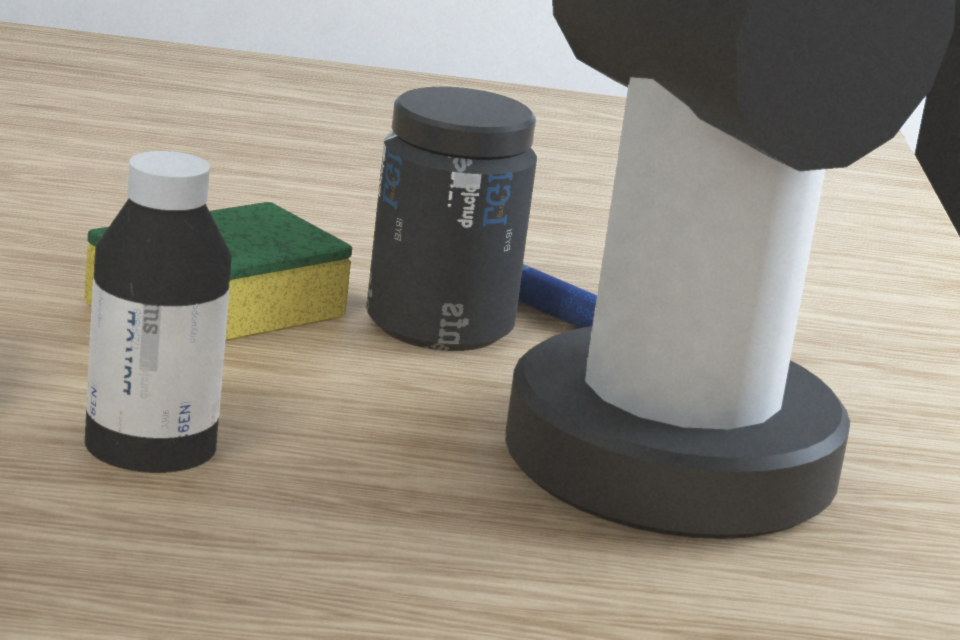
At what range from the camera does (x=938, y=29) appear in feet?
2.63

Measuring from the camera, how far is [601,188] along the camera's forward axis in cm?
122.4

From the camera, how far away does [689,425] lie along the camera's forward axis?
0.84 meters

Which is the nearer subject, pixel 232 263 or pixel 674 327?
pixel 674 327

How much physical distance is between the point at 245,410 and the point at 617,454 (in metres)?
0.17

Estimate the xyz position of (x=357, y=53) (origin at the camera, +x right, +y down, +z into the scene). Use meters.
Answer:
(-0.079, -0.173, 1.402)

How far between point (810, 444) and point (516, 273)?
0.621 ft

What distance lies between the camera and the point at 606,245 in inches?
33.53

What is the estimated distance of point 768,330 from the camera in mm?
838

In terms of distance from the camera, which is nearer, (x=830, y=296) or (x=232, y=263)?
(x=232, y=263)

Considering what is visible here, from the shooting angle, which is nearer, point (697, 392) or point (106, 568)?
point (106, 568)

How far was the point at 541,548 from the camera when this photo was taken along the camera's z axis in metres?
0.81

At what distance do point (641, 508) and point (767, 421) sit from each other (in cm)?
6.9

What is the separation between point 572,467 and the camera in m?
0.84

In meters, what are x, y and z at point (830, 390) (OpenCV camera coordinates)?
(0.145, 0.029, 0.896)

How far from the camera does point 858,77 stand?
2.587 ft

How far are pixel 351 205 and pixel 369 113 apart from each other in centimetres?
17.2

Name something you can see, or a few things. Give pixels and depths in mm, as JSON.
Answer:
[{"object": "jar", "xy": [452, 218], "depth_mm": 947}]
